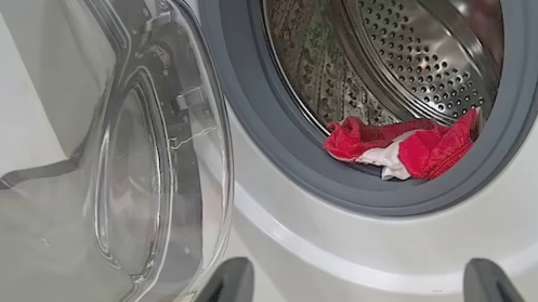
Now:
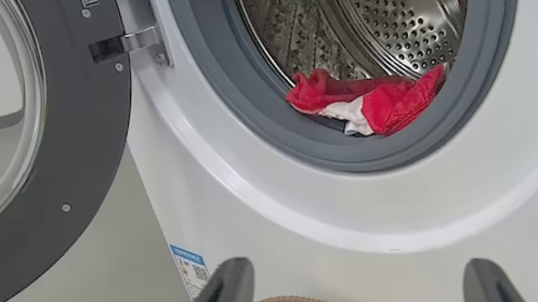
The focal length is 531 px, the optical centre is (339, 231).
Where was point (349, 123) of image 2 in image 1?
[385, 169]
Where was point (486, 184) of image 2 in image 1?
[528, 224]
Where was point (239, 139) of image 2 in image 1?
[279, 187]
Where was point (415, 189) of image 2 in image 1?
[455, 231]
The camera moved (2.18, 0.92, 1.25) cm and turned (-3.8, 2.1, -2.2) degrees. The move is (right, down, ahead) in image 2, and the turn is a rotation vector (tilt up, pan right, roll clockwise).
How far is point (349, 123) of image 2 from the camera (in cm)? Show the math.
Match in image 1: (385, 169)
Lens distortion: small
Corrected for the turn = (385, 169) rotated by (3.8, -2.1, 2.2) degrees = (369, 135)
Disparity in x = 369 - 349 = 20 px
Pixels from centre = 369 - 339 = 30 px
Depth = (focal length * move right - pixels from centre * move ahead) / disparity = (531 * 2.18 - 30 * 1.25) / 20 = (1157.58 - 37.5) / 20 = 1120.08 / 20 = 56.0 cm
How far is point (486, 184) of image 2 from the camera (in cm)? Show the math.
Match in image 1: (528, 224)
Lens distortion: small
Corrected for the turn = (528, 224) rotated by (3.8, -2.1, 2.2) degrees = (508, 196)
Disparity in x = 508 - 486 = 22 px
Pixels from centre = 508 - 339 = 169 px
Depth = (focal length * move right - pixels from centre * move ahead) / disparity = (531 * 2.18 - 169 * 1.25) / 22 = (1157.58 - 211.25) / 22 = 946.33 / 22 = 43.0 cm
